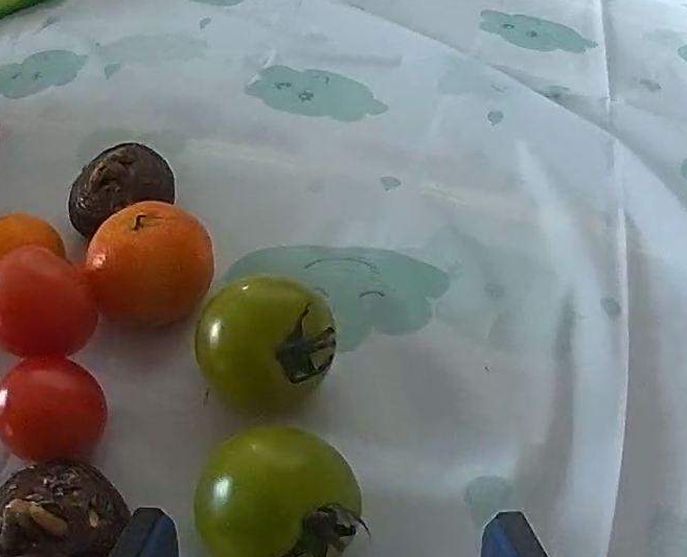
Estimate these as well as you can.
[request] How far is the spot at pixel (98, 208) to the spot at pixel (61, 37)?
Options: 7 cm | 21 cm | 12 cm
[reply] 21 cm
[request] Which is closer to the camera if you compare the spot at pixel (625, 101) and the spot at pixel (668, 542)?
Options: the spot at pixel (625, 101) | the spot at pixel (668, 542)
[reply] the spot at pixel (668, 542)
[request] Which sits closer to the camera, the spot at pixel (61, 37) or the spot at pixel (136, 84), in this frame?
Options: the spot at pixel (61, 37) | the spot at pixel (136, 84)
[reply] the spot at pixel (136, 84)
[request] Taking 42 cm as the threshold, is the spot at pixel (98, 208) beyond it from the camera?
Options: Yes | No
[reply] No
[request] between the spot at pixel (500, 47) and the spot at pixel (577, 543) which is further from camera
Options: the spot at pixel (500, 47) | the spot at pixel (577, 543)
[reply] the spot at pixel (500, 47)
